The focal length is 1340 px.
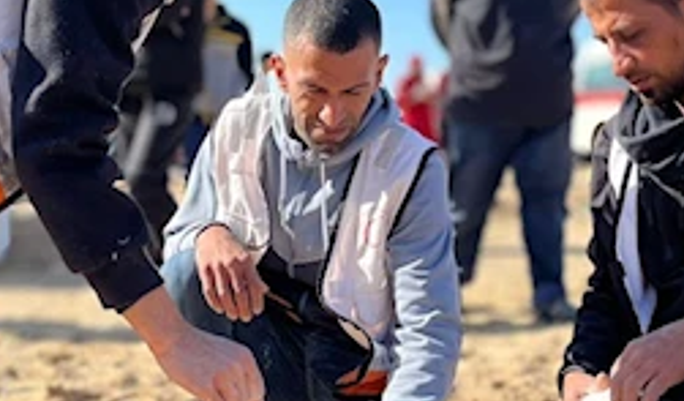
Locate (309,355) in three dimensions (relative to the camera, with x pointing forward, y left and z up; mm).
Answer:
(2866, 71, -333)

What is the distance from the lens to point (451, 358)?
2.55 meters

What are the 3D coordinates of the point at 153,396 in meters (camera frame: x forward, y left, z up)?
(4.34, 0.62, -0.64)

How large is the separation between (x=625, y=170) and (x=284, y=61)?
0.70m

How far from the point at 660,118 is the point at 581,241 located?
27.7ft

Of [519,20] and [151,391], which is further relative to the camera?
[519,20]

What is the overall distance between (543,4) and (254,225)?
11.3 feet

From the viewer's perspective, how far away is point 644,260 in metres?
2.64

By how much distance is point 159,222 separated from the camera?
5661 mm

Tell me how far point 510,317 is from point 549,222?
0.48 meters

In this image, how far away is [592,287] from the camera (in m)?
2.74

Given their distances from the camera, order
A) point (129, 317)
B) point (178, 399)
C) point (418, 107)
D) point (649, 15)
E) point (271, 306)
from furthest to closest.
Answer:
point (418, 107) → point (178, 399) → point (271, 306) → point (649, 15) → point (129, 317)

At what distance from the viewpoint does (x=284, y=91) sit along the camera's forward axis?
2.82m

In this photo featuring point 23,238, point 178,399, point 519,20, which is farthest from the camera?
point 23,238

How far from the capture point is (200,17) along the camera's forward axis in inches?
222

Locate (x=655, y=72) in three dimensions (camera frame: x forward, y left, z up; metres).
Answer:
(2.44, -0.56, 0.23)

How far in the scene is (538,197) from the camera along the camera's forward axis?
6092 mm

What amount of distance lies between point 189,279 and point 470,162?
3.38 metres

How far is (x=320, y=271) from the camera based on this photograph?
2837 mm

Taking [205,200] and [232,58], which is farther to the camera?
[232,58]

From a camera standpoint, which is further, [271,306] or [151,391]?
[151,391]

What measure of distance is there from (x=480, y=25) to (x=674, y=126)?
3643 millimetres

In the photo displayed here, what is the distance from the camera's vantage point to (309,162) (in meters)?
2.80
